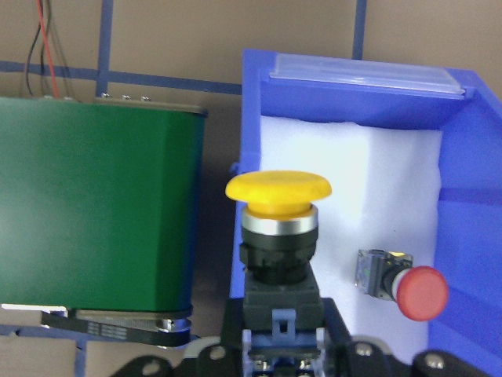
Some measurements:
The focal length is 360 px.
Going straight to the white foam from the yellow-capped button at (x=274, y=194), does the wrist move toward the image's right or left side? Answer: Right
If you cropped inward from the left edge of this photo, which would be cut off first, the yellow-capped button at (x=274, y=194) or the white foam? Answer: The yellow-capped button
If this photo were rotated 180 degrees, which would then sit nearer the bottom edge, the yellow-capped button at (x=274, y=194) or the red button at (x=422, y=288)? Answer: The yellow-capped button
